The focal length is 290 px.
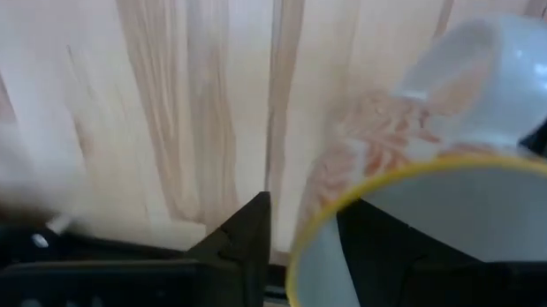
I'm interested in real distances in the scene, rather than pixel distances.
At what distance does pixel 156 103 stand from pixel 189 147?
49 millimetres

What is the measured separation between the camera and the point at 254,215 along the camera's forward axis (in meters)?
0.083

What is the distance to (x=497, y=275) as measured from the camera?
1.47 inches

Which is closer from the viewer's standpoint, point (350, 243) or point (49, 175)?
point (350, 243)

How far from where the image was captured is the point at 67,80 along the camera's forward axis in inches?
9.72

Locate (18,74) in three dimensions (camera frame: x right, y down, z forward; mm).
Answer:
(-219, -68, 246)

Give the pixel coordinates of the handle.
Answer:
[492, 59]

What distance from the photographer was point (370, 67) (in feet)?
0.729

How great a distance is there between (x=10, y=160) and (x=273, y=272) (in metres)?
0.291

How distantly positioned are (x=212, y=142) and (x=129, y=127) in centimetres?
7.8

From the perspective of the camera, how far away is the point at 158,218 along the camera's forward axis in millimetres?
305

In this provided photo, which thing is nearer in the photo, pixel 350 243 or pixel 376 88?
pixel 350 243

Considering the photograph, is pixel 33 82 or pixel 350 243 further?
pixel 33 82

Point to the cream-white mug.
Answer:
[408,145]

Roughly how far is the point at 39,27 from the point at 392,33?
0.275 metres

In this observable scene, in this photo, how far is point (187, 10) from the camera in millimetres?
214

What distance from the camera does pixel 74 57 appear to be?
0.779 ft

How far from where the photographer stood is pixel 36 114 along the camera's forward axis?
0.262m

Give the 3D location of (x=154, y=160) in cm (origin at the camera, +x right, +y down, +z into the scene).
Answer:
(-11.6, 0.6, 27.9)
